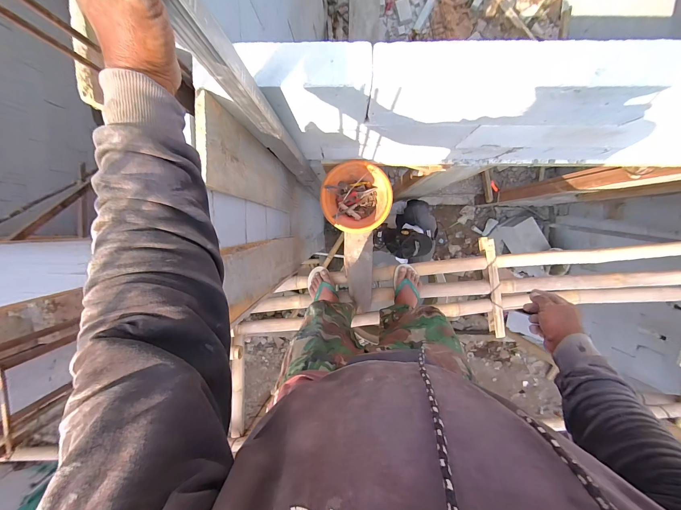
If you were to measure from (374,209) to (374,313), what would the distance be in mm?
475

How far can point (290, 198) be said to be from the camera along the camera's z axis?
1.353m

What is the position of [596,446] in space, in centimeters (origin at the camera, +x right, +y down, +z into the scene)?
(34.4, 25.8, 39.7)

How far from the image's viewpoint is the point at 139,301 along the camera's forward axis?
9.31 inches

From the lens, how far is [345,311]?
106.2cm

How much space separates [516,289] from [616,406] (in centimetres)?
102.3

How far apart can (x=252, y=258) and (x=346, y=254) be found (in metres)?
0.547

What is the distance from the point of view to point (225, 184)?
64.2cm

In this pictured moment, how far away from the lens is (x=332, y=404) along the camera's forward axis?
0.949 feet

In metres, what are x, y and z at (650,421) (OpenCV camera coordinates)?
(0.395, 0.213, 0.376)

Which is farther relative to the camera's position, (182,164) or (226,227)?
(226,227)

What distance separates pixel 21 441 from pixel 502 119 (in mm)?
943

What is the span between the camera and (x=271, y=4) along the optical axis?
1.043 m

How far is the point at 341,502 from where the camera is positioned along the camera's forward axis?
17.9cm

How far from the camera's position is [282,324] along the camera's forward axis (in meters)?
1.524

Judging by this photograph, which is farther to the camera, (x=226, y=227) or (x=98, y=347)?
(x=226, y=227)

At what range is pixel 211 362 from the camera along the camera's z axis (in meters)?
0.254

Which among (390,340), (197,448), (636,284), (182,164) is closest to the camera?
(197,448)

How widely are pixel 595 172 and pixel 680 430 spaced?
1.295 meters

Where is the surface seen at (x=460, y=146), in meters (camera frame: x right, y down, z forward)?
(0.391, -0.355, 0.964)

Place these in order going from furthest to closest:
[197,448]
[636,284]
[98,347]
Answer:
[636,284] → [98,347] → [197,448]

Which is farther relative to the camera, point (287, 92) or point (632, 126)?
point (632, 126)

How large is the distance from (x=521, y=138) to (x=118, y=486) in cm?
105.5
